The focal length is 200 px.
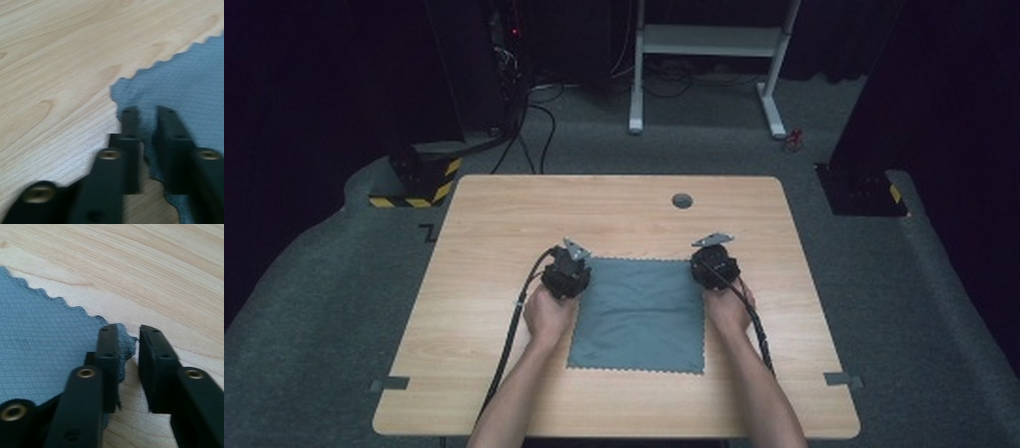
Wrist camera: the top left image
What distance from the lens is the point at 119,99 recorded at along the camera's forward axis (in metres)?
0.122

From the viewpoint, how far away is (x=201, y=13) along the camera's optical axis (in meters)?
0.150

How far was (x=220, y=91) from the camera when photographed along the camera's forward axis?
0.102m

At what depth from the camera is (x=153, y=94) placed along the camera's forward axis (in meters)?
0.109

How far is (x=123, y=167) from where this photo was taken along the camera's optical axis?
2.56 inches

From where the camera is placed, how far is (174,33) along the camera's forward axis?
0.145m

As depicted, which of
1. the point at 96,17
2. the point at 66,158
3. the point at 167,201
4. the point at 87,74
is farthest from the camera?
the point at 96,17

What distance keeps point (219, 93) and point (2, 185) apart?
5.01 inches

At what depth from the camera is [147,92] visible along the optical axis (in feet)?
0.365

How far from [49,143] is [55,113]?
2.0cm

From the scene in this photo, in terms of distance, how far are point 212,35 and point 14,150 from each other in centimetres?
15.1

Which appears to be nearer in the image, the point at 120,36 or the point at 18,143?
the point at 18,143

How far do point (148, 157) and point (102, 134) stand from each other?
1.45 inches

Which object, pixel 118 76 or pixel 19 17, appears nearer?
pixel 118 76

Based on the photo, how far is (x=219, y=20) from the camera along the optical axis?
144 millimetres

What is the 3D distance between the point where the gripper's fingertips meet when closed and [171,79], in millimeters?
31

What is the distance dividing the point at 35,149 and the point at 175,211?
8.4 centimetres

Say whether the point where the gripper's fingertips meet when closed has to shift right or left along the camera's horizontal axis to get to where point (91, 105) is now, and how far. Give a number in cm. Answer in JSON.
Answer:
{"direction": "left", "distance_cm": 3.1}

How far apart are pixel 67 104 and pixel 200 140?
83 millimetres

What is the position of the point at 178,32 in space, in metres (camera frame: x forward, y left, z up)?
(0.145, -0.049, 0.059)

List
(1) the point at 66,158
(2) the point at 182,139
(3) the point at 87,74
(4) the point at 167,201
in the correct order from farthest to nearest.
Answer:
(3) the point at 87,74 → (1) the point at 66,158 → (4) the point at 167,201 → (2) the point at 182,139

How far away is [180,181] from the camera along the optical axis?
0.246 feet

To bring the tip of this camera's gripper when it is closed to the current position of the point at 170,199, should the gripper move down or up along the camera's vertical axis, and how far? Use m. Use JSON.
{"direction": "down", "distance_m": 0.033}

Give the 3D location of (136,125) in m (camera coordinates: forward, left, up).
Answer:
(0.084, -0.010, -0.006)

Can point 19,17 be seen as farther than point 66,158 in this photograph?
Yes

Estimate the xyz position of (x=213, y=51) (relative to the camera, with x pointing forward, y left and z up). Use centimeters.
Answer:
(13.2, -6.9, 4.1)

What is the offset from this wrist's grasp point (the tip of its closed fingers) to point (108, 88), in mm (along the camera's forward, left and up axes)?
(21, 20, 23)
